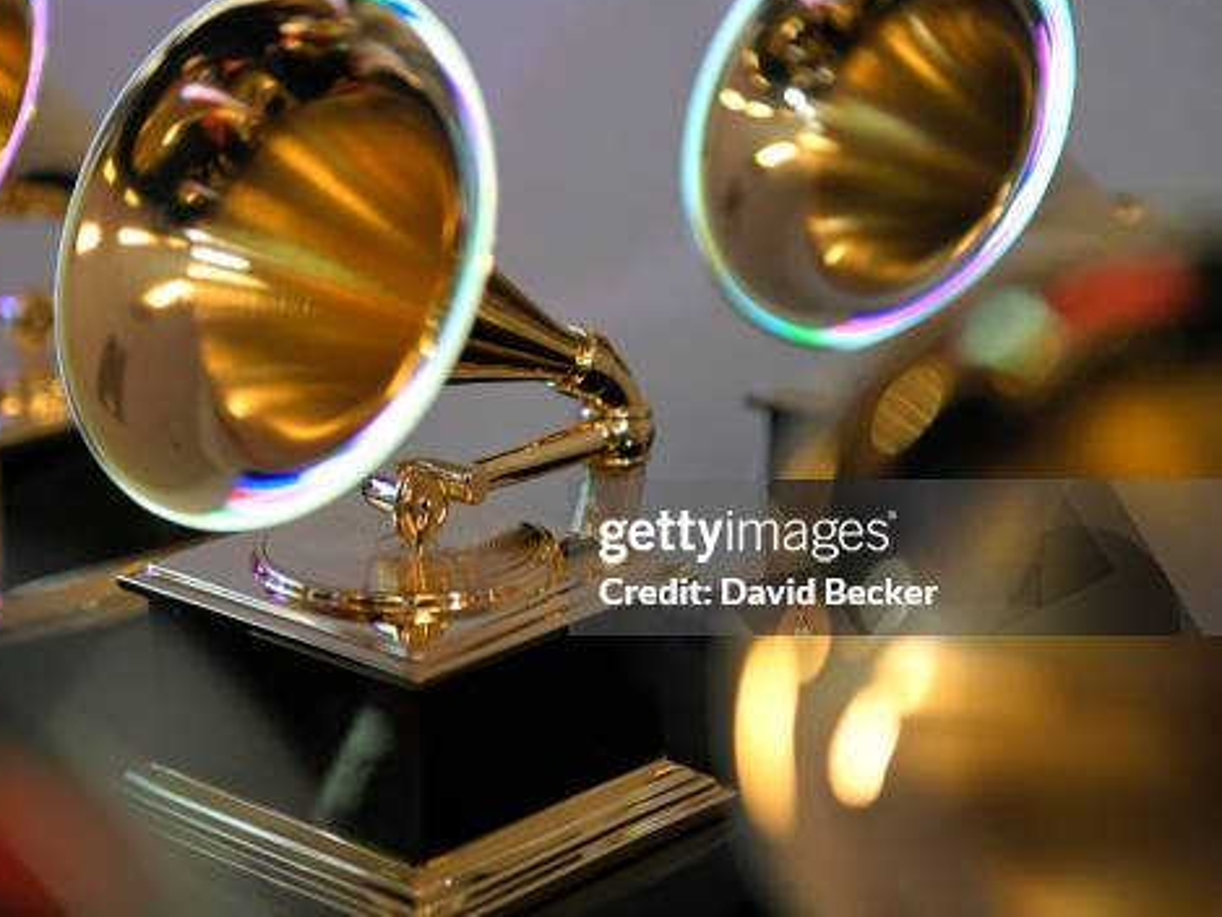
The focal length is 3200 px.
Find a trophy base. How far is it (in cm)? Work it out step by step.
Pixel: (407, 728)
Edges: (121, 686), (704, 759)
Span in pixels = sqrt((704 - 121)^2 + (759 - 686)^2) = 588 px
True span ≈ 15.2 cm
Distance from the camera = focal length * true span / span in pixels = 3200 * 15.2 / 588 = 82.7 cm
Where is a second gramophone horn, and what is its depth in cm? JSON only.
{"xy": [887, 115], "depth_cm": 103.5}
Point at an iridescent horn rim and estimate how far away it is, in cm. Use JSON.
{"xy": [446, 332], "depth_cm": 76.6}
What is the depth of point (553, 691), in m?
0.83
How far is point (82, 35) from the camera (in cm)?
142.0
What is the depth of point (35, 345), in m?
1.10
